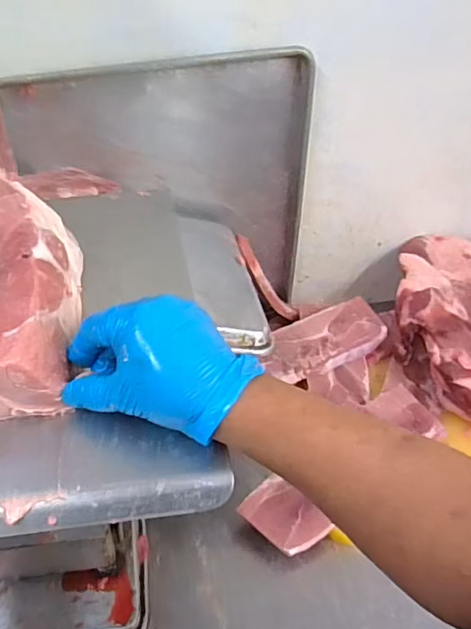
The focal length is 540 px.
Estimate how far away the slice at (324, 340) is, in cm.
86.4
